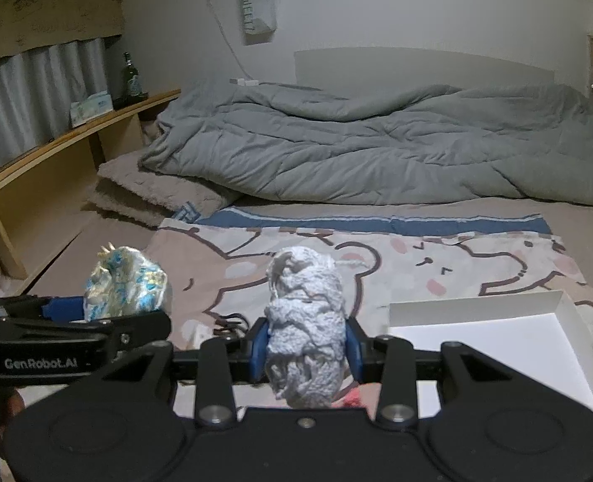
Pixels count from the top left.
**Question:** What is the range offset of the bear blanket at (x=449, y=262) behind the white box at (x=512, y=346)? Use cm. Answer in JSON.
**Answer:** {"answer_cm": 18.9}

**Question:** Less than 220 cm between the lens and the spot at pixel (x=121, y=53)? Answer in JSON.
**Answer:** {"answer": true}

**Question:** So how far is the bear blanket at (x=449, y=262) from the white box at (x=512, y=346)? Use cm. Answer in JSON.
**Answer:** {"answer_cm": 22.3}

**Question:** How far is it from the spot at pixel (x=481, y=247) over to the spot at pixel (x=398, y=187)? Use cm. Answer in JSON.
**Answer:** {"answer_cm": 29.6}

